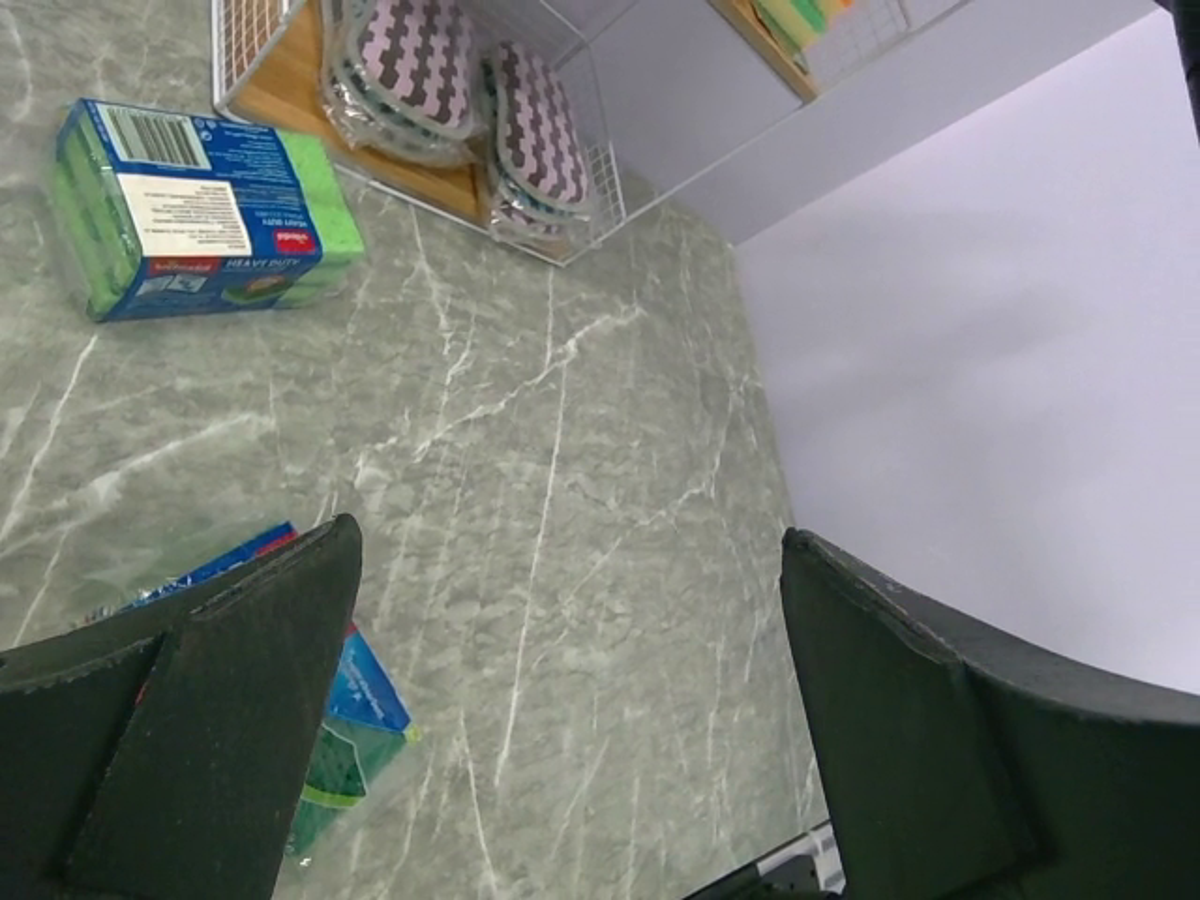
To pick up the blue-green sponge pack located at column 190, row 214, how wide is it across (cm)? 9.2 centimeters
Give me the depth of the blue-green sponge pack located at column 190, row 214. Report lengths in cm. 32.3 centimeters
